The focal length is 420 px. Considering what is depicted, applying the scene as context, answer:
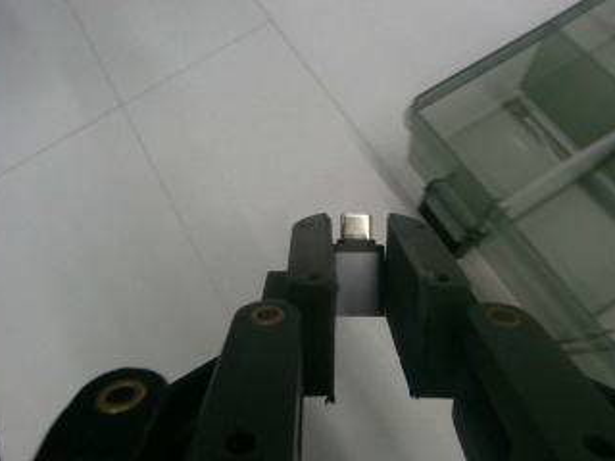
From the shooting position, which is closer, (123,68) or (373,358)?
(373,358)

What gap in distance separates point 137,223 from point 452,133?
151 millimetres

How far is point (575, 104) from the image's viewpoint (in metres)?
0.16

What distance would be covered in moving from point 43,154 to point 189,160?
8.1 centimetres

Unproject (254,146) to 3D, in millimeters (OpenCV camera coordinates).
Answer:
(-25, -40, 202)

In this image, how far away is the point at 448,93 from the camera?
0.504 ft

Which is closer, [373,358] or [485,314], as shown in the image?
[485,314]

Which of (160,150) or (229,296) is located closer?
(229,296)

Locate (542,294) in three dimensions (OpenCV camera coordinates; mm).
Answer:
(75, 21, 131)

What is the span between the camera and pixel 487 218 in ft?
0.44

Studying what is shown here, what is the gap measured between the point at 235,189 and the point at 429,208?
8.9 centimetres

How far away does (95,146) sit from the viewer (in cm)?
21.6

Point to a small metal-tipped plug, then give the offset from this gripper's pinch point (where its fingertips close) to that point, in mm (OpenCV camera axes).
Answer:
[356, 269], offset (-1, 1, -15)

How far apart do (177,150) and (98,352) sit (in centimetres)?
9.9

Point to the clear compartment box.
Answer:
(585, 193)

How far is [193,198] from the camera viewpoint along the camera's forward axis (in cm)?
19.8

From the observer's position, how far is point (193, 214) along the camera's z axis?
19.5 centimetres

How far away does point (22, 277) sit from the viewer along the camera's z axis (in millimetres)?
199

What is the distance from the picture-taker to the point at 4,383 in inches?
7.21
